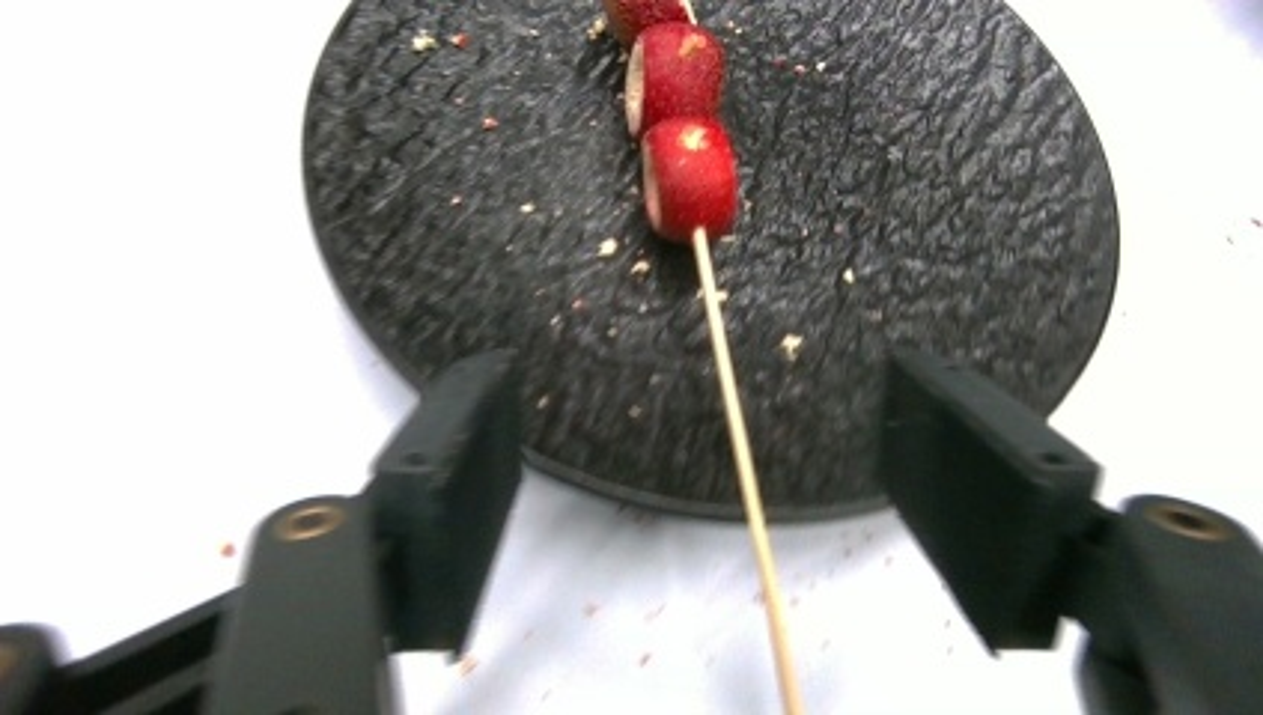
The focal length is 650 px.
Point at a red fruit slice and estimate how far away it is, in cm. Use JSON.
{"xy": [671, 87], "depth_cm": 16.2}
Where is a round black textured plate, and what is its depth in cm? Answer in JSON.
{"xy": [927, 227], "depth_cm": 17.2}
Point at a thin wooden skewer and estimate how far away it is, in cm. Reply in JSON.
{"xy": [749, 478], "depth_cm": 12.5}
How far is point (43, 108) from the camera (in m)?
0.174
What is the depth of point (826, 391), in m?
0.147
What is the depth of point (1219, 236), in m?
0.197
